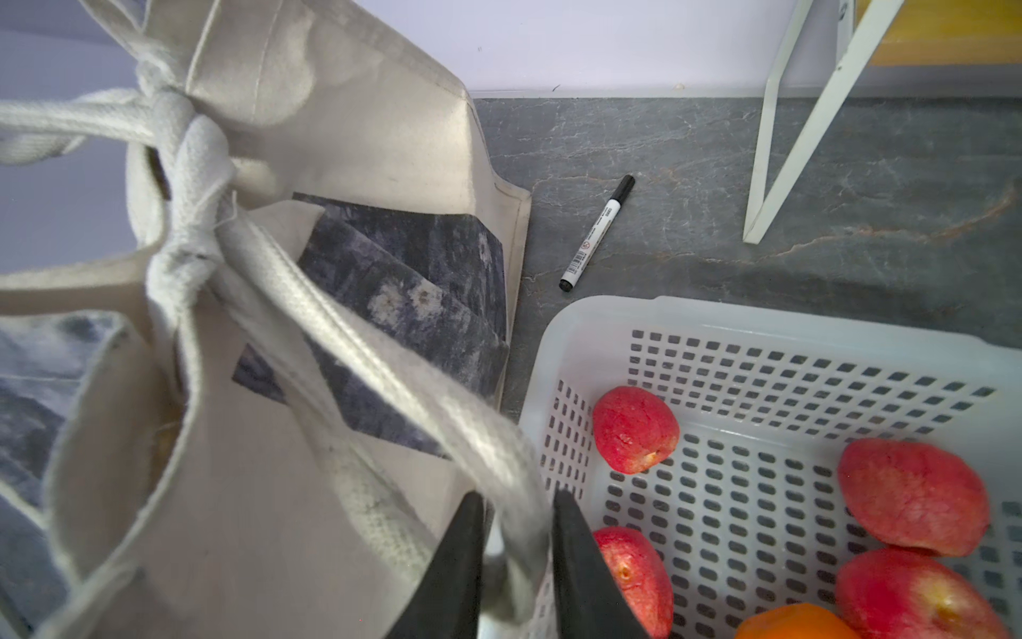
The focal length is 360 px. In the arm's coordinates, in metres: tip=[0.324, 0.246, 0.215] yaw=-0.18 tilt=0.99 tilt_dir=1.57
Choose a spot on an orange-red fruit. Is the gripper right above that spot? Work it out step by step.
Orange-red fruit: at (913, 491)
Spot straight below the gripper: (513, 512)
Gap right in the picture ≈ 0.170 m
Gap up in the picture ≈ 0.006 m
Picture right, in the arm's axes = (cos(yaw), sin(yaw)) = (cos(-0.18), sin(-0.18)) = (0.984, -0.179)
Picture up, in the arm's axes = (-sin(yaw), cos(yaw)) = (0.179, 0.984)
Move = gap right × picture right + gap up × picture up = 0.170 × (0.984, -0.179) + 0.006 × (0.179, 0.984) = (0.168, -0.025) m
New position = tip + move = (0.324, 0.246) + (0.168, -0.025) = (0.492, 0.221) m
Distance to move = √(0.168² + (-0.025)²) = 0.170 m
Lined up (within 0.02 m)? 0.170 ≥ 0.02, so no
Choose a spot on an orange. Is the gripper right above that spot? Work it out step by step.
Orange: at (800, 620)
Spot straight below the gripper: (513, 512)
Gap right in the picture ≈ 0.105 m
Gap up in the picture ≈ -0.045 m
Picture right, in the arm's axes = (cos(yaw), sin(yaw)) = (cos(-0.18), sin(-0.18)) = (0.984, -0.179)
Picture up, in the arm's axes = (-sin(yaw), cos(yaw)) = (0.179, 0.984)
Move = gap right × picture right + gap up × picture up = 0.105 × (0.984, -0.179) + (-0.045) × (0.179, 0.984) = (0.095, -0.063) m
New position = tip + move = (0.324, 0.246) + (0.095, -0.063) = (0.419, 0.183) m
Distance to move = √(0.095² + (-0.063)²) = 0.114 m
Lined up (within 0.02 m)? 0.114 ≥ 0.02, so no
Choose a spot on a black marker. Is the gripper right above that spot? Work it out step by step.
Black marker: at (598, 231)
Spot straight below the gripper: (513, 512)
Gap right in the picture ≈ 0.036 m
Gap up in the picture ≈ 0.229 m
Picture right, in the arm's axes = (cos(yaw), sin(yaw)) = (cos(-0.18), sin(-0.18)) = (0.984, -0.179)
Picture up, in the arm's axes = (-sin(yaw), cos(yaw)) = (0.179, 0.984)
Move = gap right × picture right + gap up × picture up = 0.036 × (0.984, -0.179) + 0.229 × (0.179, 0.984) = (0.076, 0.219) m
New position = tip + move = (0.324, 0.246) + (0.076, 0.219) = (0.400, 0.465) m
Distance to move = √(0.076² + 0.219²) = 0.232 m
Lined up (within 0.02 m)? 0.232 ≥ 0.02, so no
